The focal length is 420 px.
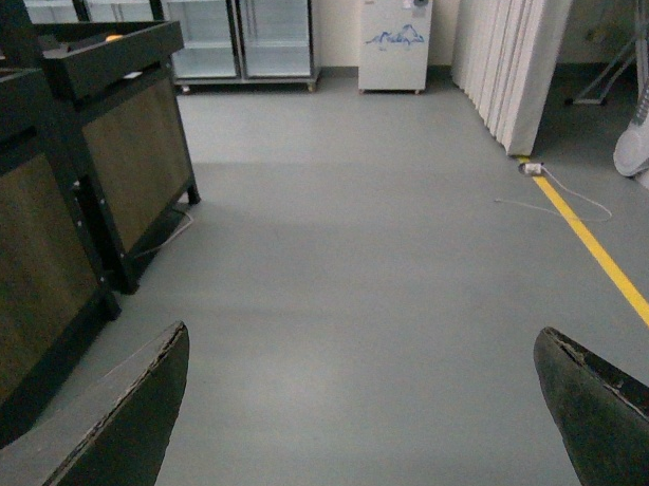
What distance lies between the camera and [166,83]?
1588mm

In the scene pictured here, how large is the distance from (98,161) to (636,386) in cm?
135.3

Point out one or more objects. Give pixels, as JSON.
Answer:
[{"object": "white cabinet", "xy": [392, 40]}]

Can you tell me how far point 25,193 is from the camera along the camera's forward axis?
3.124 ft

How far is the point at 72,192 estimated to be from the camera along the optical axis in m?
1.098

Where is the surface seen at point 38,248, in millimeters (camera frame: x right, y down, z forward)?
(-674, 14, 988)

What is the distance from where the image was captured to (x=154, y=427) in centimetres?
8.3

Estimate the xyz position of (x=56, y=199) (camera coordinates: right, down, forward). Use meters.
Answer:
(-0.668, -0.110, 1.046)

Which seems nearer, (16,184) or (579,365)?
(579,365)

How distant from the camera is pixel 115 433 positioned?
70 mm

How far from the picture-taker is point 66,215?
107.9cm

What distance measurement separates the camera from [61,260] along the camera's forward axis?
1060 millimetres

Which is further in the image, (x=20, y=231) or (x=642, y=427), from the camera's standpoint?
(x=20, y=231)

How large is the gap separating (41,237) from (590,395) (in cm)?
117.2

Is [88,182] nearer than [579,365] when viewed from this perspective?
No

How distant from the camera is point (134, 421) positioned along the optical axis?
0.249 ft

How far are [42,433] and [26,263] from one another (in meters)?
1.091
